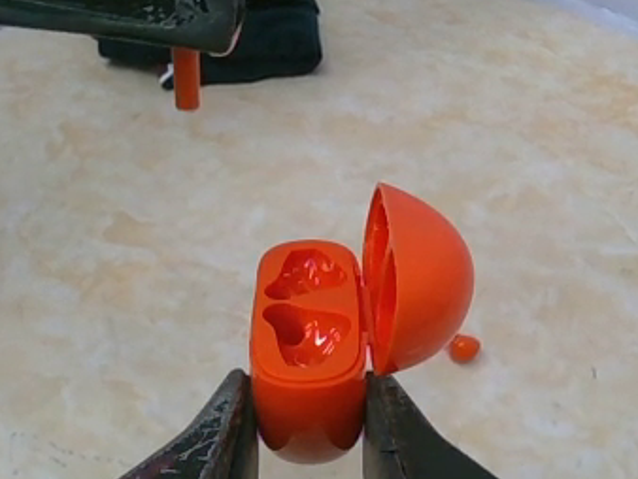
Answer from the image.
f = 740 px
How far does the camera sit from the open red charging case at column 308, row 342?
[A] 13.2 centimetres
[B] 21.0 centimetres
[A]
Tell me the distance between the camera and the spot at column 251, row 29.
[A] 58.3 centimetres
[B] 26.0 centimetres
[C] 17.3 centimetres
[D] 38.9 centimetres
[A]
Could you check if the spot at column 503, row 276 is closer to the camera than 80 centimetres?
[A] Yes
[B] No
[A]
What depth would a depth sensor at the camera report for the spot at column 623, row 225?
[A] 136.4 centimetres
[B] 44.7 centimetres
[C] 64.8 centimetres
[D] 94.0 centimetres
[B]
